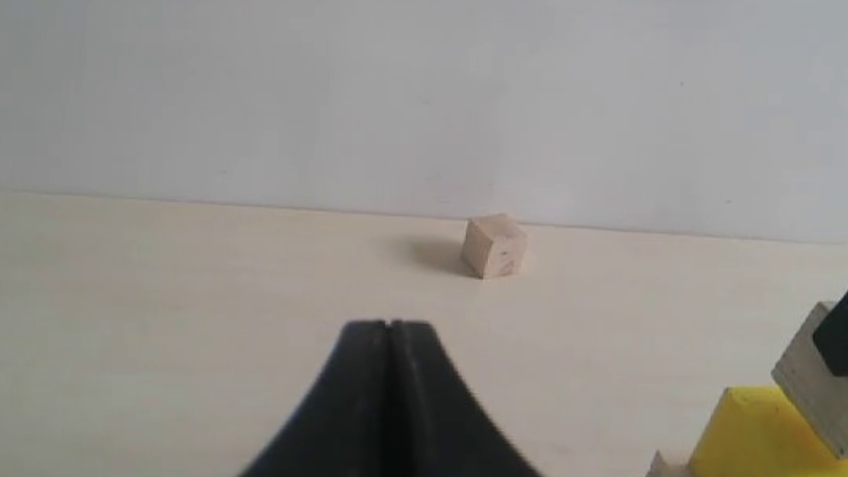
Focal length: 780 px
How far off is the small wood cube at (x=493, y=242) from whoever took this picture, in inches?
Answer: 26.4 in
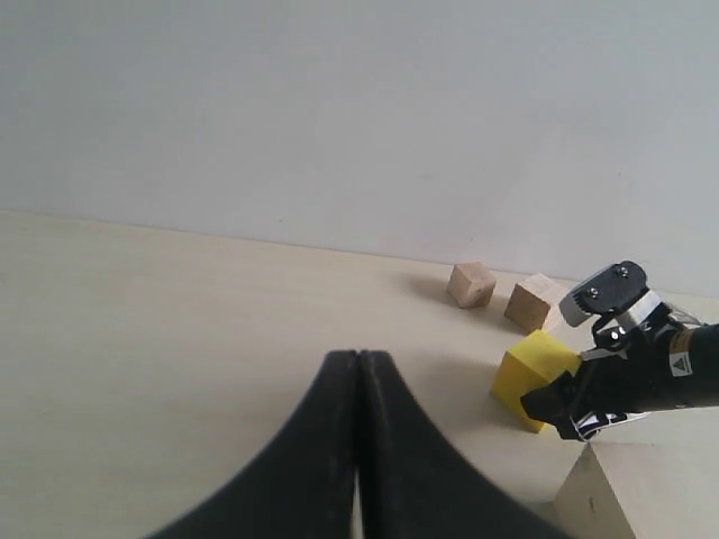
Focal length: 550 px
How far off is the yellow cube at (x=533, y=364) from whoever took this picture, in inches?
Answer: 20.5 in
